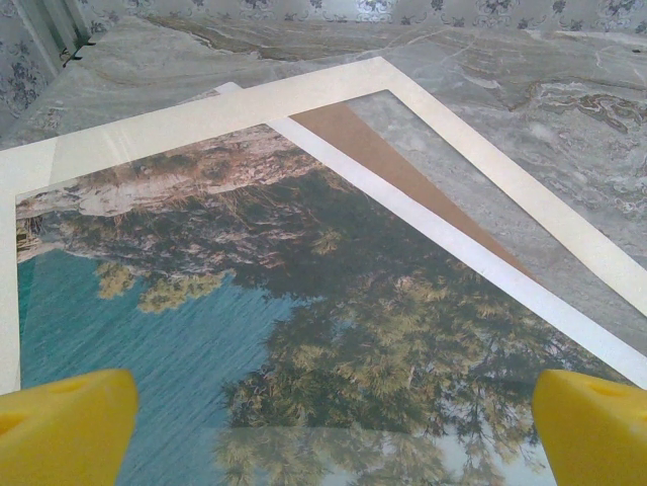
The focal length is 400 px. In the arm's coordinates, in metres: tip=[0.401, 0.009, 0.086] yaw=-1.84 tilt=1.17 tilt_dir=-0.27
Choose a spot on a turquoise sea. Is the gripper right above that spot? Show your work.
Turquoise sea: pixel (183, 351)
Spot straight below the gripper: (332, 461)
Error right in the image ≈ -0.064 m
Error up in the image ≈ 0.041 m
Image right, in the arm's axes = (cos(yaw), sin(yaw)) = (cos(-1.84), sin(-1.84)) = (-0.266, -0.964)
Image up, in the arm's axes = (-sin(yaw), cos(yaw)) = (0.964, -0.266)
Move = error right × image right + error up × image up = -0.064 × (-0.266, -0.964) + 0.041 × (0.964, -0.266) = (0.057, 0.051) m
Goal = tip + move = (0.401, 0.009) + (0.057, 0.051) = (0.458, 0.060) m
Length of the move = √(0.057² + 0.051²) = 0.076 m
Lined up (within 0.02 m)? 0.076 ≥ 0.02, so no
